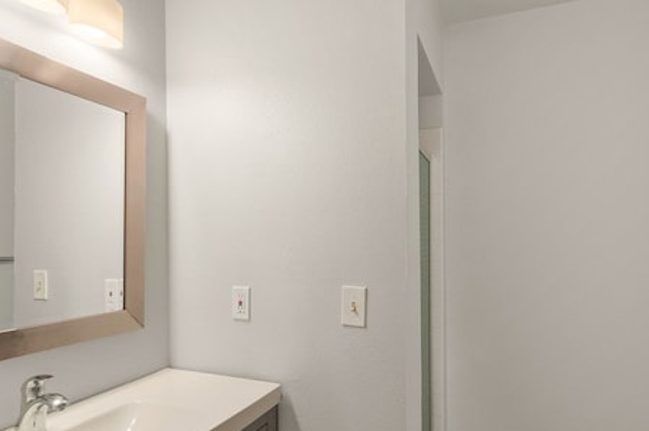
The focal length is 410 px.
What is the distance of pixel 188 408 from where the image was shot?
116 centimetres

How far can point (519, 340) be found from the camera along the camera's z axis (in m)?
1.93

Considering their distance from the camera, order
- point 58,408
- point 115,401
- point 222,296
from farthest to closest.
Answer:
1. point 222,296
2. point 115,401
3. point 58,408

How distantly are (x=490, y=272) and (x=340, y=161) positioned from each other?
3.76 ft

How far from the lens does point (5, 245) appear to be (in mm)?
1132

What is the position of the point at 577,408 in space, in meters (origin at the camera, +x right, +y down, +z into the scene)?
(1.19, 0.91, 1.81)

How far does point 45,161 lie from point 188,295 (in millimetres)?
604

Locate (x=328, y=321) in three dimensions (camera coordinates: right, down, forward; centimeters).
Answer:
(2, 34, 130)

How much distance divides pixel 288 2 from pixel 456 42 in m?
1.10

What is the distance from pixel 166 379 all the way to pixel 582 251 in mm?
1847

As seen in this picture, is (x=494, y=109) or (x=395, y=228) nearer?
(x=395, y=228)

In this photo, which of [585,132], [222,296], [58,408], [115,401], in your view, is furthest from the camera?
[585,132]

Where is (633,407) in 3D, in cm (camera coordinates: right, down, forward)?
(140, 87, 171)

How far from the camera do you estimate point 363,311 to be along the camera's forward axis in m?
1.24

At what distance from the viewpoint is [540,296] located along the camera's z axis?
1.91 metres

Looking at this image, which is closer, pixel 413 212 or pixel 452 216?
pixel 413 212

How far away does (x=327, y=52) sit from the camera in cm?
135

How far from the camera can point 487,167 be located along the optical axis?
6.71 ft

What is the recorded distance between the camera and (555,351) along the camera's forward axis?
186 centimetres

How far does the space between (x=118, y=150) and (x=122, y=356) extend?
679mm

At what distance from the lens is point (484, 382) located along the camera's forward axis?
198cm

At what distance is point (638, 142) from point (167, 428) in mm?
2138

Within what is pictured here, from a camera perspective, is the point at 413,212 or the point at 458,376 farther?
the point at 458,376
